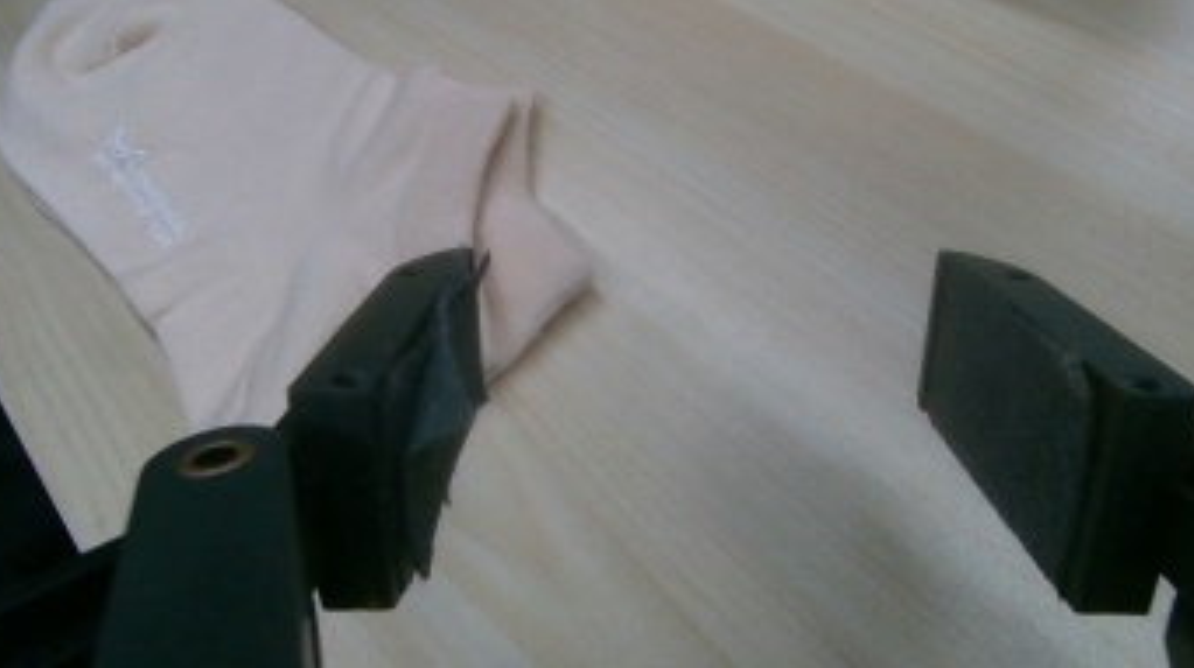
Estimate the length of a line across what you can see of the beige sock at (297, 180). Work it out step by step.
Physical size ≈ 12.3 cm
Edges: (68, 229), (527, 133)
Size in pixels = √((527 - 68)² + (229 - 133)²) = 469 px
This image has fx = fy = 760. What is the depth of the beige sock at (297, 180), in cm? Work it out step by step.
Distance = focal length × physical size / size in pixels = 760 × 12.3 / 469 = 19.9 cm
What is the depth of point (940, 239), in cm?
15.5
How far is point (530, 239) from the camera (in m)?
0.170
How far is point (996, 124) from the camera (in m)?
0.167
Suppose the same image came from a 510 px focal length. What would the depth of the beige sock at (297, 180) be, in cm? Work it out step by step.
Distance = focal length × physical size / size in pixels = 510 × 12.3 / 469 = 13.4 cm
